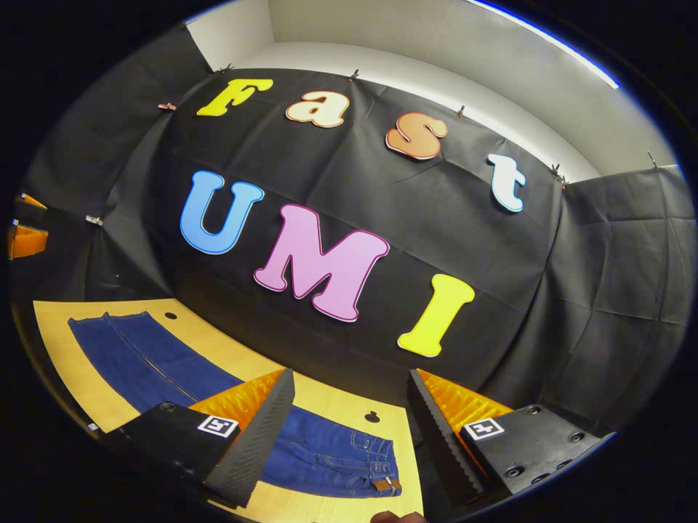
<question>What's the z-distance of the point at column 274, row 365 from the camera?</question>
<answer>28.4 in</answer>
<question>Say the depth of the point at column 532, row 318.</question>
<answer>24.8 in</answer>
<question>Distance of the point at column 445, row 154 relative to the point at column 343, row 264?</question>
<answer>20.9 in</answer>
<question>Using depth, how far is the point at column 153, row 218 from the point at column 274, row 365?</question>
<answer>31.1 in</answer>
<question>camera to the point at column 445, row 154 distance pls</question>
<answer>25.3 in</answer>
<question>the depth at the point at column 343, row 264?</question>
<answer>26.9 in</answer>
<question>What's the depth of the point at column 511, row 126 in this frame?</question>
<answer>24.7 in</answer>
